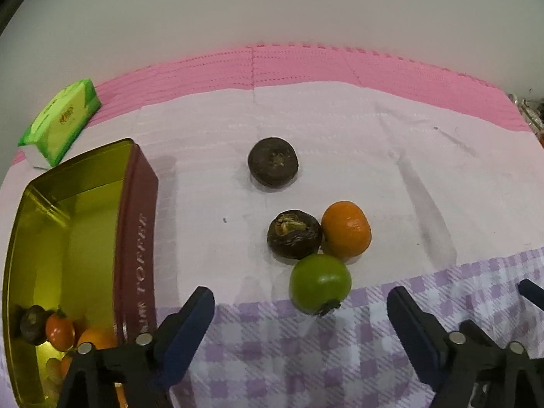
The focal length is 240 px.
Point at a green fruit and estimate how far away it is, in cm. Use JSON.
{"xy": [320, 288], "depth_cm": 12.7}
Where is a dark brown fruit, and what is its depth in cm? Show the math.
Location: (294, 235)
Opposite edges: (269, 228), (321, 241)
Apparent size = √((321 − 269)² + (241 − 228)²) = 54 px
Real size ≈ 3.5 cm
Depth = focal length × real size ÷ apparent size = 240 × 3.5 ÷ 54 = 15.6 cm
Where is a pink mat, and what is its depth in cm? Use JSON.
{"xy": [303, 65], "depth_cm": 28.8}
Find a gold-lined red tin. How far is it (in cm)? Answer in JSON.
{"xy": [135, 231], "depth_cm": 13.2}
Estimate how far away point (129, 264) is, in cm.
11.7
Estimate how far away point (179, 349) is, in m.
0.070
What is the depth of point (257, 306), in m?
0.148
